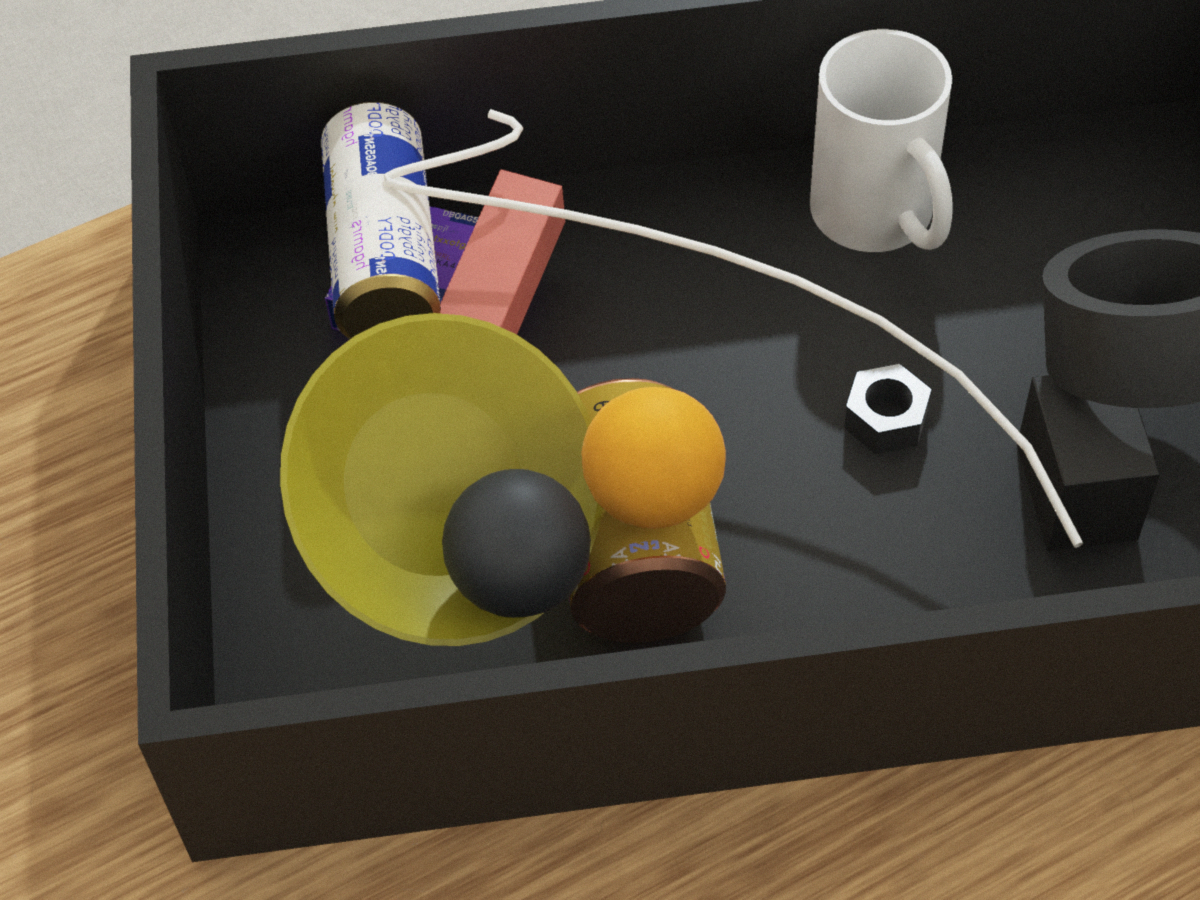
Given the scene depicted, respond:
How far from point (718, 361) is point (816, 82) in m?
0.170

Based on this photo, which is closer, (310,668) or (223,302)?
(310,668)

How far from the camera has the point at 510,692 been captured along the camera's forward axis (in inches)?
35.44

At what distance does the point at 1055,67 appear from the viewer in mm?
1198

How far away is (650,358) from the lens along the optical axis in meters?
1.142

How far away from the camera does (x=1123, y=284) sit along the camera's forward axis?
1.079m

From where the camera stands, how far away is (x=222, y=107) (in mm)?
1138

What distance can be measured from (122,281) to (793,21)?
0.392 metres

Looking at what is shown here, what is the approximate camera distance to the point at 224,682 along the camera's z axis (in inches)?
40.95

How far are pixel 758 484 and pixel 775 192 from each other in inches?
7.72

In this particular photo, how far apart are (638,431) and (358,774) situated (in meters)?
0.193

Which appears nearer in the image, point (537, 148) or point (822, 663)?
point (822, 663)

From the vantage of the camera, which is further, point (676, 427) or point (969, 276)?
point (969, 276)

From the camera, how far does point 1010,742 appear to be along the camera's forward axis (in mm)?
1001

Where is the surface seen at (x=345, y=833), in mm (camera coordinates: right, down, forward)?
(-116, 176, 987)

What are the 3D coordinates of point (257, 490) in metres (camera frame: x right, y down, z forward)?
(-0.175, 0.021, 1.102)

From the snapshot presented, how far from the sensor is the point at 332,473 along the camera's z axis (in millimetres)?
981
